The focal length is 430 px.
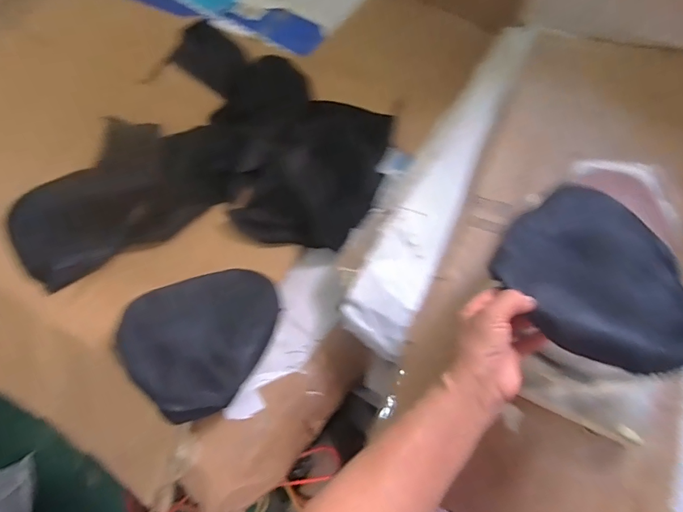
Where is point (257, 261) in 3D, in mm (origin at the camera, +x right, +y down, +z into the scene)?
(-162, 12, 833)

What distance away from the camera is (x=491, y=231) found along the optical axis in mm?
679

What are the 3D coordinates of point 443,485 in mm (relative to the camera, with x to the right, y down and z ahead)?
(83, 186, 345)

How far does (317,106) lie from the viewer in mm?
883

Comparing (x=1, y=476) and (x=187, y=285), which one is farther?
(x=1, y=476)

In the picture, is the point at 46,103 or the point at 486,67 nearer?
the point at 486,67

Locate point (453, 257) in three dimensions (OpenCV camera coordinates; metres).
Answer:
(0.185, 0.002, 0.706)

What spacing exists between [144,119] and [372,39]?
58.2 cm

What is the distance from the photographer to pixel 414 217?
2.506ft

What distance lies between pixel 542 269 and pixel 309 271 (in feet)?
1.489

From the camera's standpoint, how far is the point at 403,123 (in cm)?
106.4

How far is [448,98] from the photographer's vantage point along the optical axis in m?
1.052

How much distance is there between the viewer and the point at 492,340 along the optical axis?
37.2 cm

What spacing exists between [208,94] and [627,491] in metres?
1.065

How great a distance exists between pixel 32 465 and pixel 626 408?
1673 mm

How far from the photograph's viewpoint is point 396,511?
0.330 metres

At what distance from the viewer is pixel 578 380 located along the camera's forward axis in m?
0.518

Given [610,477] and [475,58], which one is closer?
[610,477]

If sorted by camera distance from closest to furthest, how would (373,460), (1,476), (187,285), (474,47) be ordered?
(373,460), (187,285), (474,47), (1,476)

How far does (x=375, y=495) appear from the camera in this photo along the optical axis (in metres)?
0.332

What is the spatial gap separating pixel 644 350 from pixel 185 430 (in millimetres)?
683

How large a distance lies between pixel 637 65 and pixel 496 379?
77.2 cm

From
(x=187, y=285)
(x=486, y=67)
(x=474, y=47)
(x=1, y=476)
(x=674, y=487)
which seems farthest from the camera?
(x=1, y=476)
